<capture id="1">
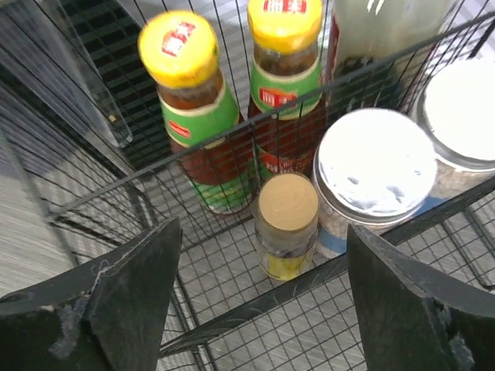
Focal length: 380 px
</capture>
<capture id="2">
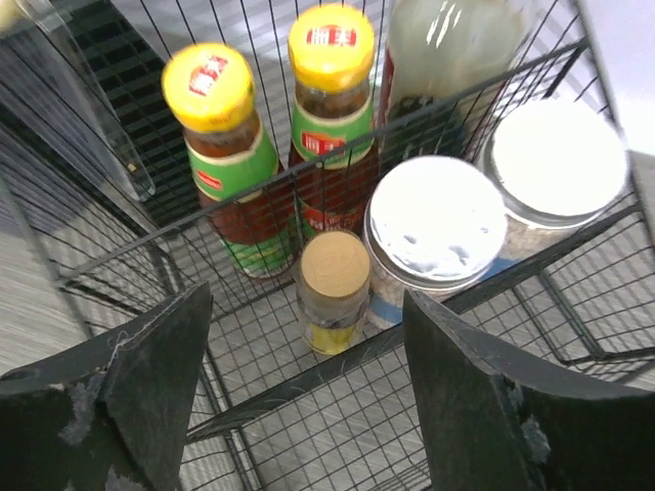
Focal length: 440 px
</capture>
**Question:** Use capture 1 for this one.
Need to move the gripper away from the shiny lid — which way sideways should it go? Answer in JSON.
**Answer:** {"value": "left"}

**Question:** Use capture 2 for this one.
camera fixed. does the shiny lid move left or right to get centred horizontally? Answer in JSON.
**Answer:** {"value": "left"}

